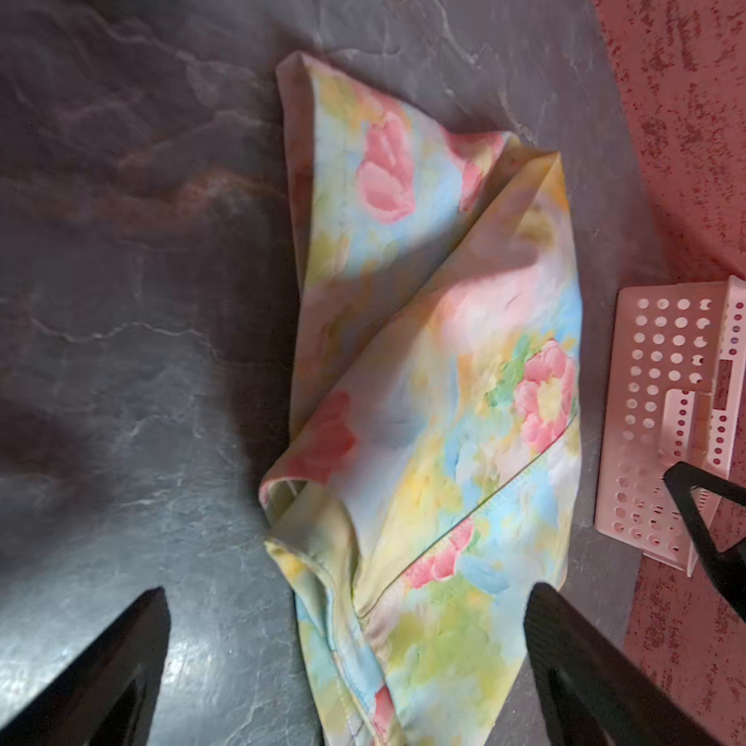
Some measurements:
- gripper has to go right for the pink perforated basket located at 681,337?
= yes
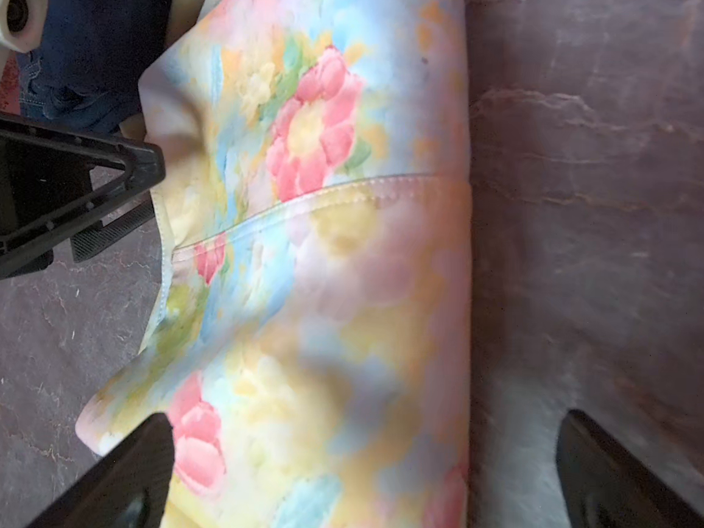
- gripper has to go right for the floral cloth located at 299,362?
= no
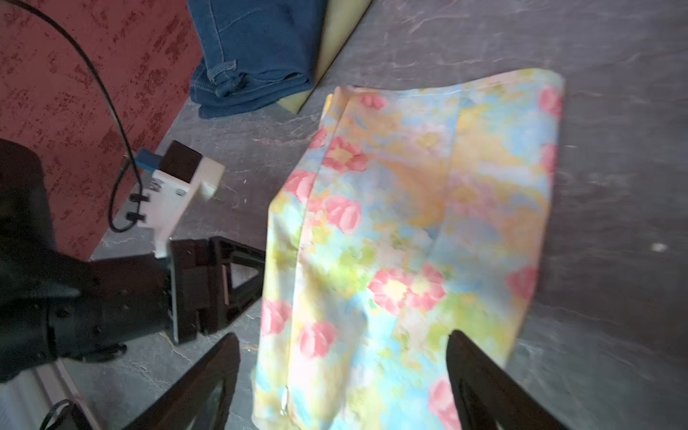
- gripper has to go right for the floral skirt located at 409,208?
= yes
